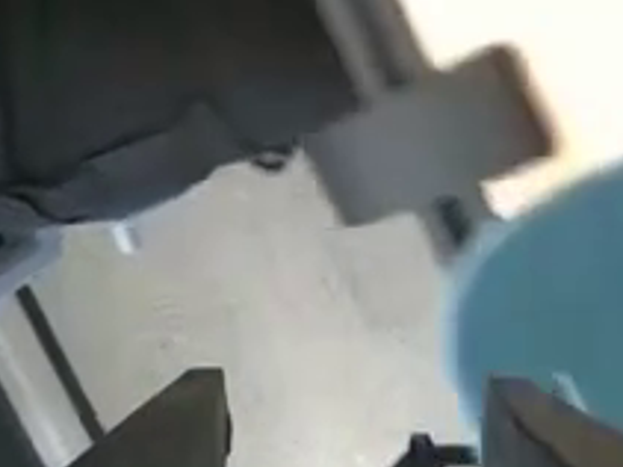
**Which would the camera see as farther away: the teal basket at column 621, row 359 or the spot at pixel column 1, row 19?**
The spot at pixel column 1, row 19, I'd say.

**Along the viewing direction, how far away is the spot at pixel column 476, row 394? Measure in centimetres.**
I'd estimate 15.1 centimetres.

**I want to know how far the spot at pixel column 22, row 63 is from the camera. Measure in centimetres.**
Looks like 63.7 centimetres.

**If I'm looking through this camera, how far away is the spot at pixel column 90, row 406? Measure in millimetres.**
Looks like 1961 millimetres.

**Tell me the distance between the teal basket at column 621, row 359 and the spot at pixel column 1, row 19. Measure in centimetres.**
~56.0 centimetres

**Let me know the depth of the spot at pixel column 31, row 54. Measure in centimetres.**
Close to 63.6 centimetres.

